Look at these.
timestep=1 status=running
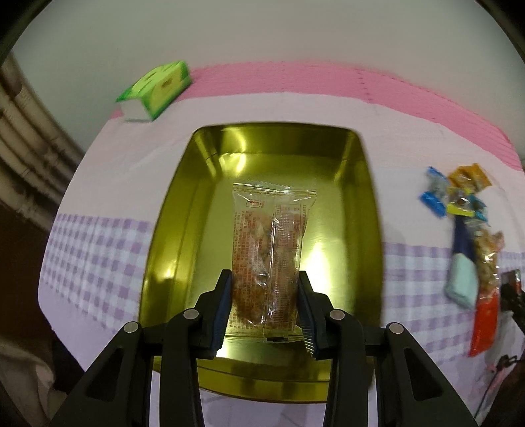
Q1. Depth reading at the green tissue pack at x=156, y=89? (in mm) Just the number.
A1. 286

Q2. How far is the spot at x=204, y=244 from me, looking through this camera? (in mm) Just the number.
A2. 195

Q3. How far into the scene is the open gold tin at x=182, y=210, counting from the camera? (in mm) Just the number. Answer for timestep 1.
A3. 195

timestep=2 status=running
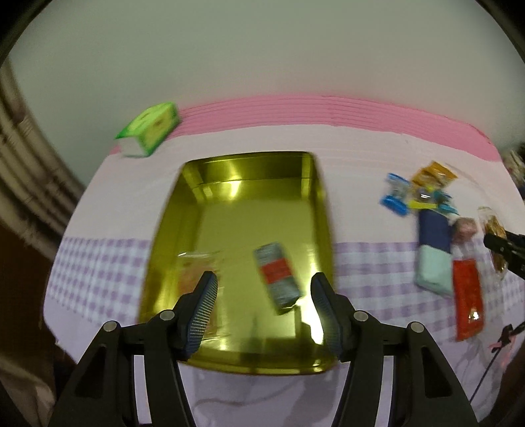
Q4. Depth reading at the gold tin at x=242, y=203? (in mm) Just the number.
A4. 270

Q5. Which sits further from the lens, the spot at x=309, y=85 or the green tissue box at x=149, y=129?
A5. spot at x=309, y=85

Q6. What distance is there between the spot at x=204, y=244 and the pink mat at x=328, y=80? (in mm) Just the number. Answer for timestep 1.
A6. 362

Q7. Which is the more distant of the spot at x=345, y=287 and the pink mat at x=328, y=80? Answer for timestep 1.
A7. pink mat at x=328, y=80

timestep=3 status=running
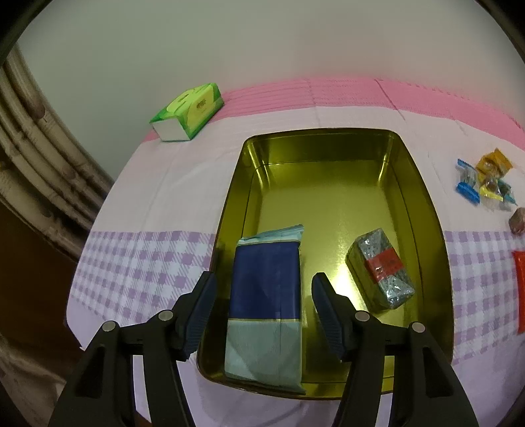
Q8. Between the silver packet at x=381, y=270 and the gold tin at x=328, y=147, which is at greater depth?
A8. gold tin

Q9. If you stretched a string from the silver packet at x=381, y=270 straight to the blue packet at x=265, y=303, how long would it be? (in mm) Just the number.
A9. 86

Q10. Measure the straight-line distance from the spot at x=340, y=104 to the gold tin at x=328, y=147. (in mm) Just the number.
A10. 168

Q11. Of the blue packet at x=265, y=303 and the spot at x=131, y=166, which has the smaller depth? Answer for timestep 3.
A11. blue packet at x=265, y=303

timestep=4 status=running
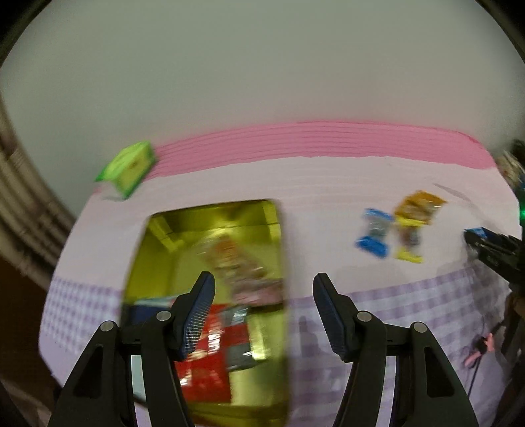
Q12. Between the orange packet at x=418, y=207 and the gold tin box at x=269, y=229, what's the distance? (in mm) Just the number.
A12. 216

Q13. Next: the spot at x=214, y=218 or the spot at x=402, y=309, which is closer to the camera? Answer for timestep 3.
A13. spot at x=402, y=309

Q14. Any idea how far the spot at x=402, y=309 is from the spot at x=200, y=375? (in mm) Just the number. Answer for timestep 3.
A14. 191

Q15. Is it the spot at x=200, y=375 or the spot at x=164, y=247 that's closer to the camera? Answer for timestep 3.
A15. spot at x=200, y=375

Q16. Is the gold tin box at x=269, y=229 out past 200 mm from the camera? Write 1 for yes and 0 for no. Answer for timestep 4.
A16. 1

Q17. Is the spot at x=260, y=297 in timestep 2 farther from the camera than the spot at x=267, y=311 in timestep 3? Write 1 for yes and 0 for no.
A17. 1

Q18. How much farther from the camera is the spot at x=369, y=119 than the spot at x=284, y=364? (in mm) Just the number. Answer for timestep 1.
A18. 121

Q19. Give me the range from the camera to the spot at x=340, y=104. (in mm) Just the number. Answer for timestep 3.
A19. 316

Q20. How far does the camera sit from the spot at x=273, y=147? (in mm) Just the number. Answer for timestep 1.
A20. 228

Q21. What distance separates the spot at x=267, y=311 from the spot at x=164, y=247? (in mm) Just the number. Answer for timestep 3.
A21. 163

